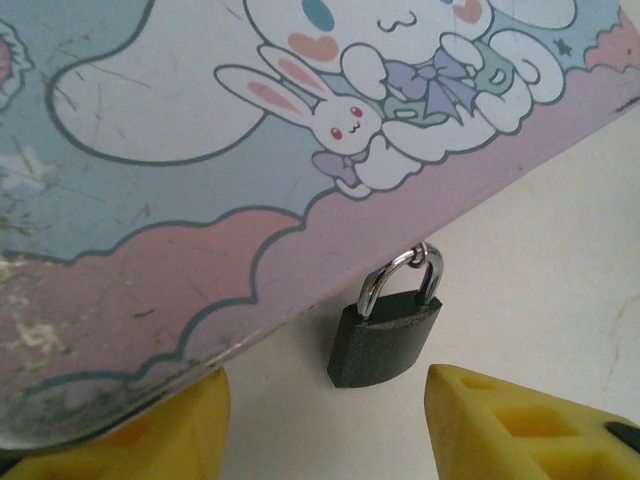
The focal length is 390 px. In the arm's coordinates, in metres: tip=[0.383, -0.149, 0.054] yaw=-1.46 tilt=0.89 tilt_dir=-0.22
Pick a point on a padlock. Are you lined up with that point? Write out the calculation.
Padlock: at (385, 338)
Where the gripper would land if lowered vertically: (286, 384)
Error right in the picture: about 0.022 m
Error up in the picture: about 0.013 m
Picture right, in the arm's axes = (cos(yaw), sin(yaw)) = (cos(-1.46), sin(-1.46)) = (0.111, -0.994)
Picture up, in the arm's axes = (-sin(yaw), cos(yaw)) = (0.994, 0.111)
Move = error right * picture right + error up * picture up = 0.022 * (0.111, -0.994) + 0.013 * (0.994, 0.111) = (0.015, -0.020) m
Goal = tip + move = (0.383, -0.149) + (0.015, -0.020) = (0.398, -0.169) m
Length of the move = sqrt(0.015^2 + (-0.020)^2) = 0.025 m
Lined up (within 0.02 m)? 0.025 >= 0.02, so no
